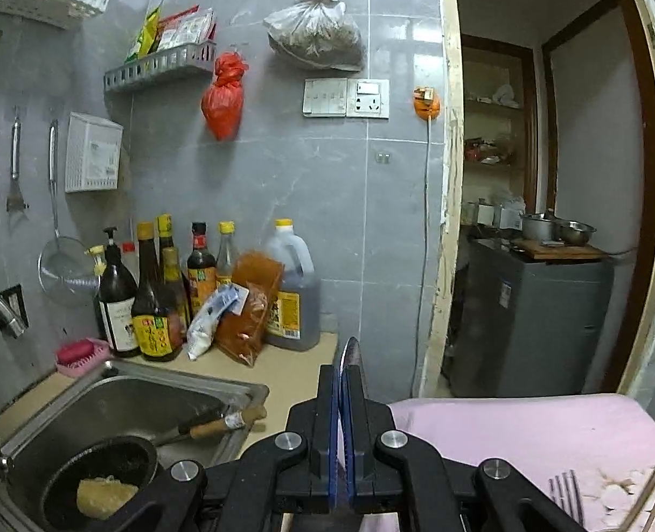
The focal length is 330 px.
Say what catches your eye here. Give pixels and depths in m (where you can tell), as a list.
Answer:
- fork (565, 495): 0.255 m
- pink bench (530, 422): 0.377 m
- knife (352, 356)
- sink (126, 400): 0.489 m

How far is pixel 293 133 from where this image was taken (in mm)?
642

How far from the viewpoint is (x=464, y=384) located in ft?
4.84

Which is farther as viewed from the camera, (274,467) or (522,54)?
(522,54)

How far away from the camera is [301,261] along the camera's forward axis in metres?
0.62

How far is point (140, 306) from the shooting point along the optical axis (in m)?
0.54

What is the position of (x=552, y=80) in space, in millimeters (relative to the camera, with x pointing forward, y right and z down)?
(1366, 1281, -1112)

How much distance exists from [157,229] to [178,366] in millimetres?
327

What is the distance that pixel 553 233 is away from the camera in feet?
3.88

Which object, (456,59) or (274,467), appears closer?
(274,467)

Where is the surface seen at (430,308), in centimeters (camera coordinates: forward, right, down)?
(69.5, 22.3, 9.2)

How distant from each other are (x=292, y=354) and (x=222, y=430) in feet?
0.81

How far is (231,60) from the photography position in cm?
57.1

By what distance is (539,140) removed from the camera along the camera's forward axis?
1579mm

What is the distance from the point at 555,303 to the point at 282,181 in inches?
40.02

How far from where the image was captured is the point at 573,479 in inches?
10.85

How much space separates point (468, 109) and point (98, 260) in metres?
2.04

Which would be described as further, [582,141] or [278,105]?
[582,141]
